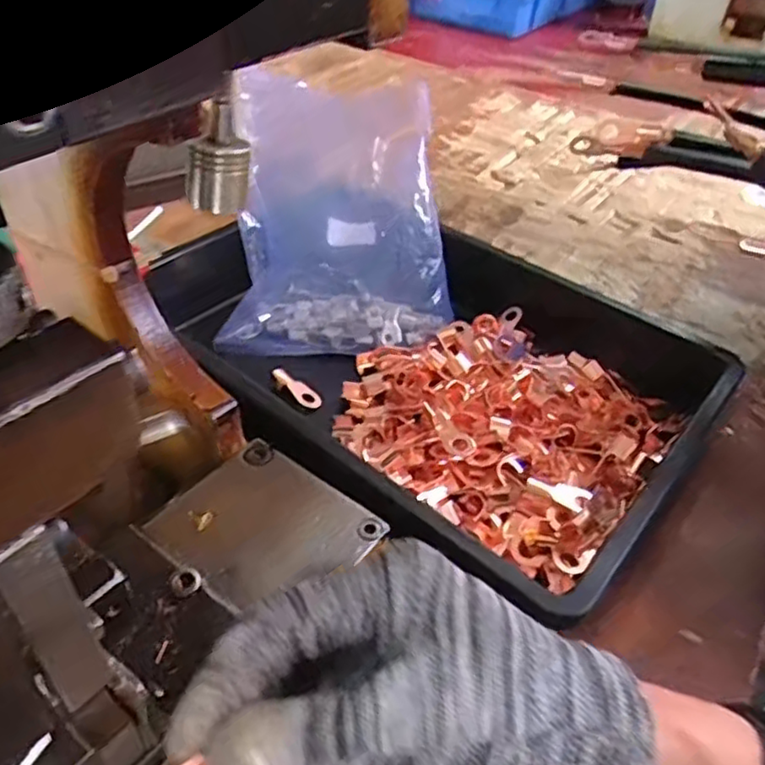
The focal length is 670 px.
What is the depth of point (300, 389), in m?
0.471
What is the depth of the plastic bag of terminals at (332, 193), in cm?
52.6
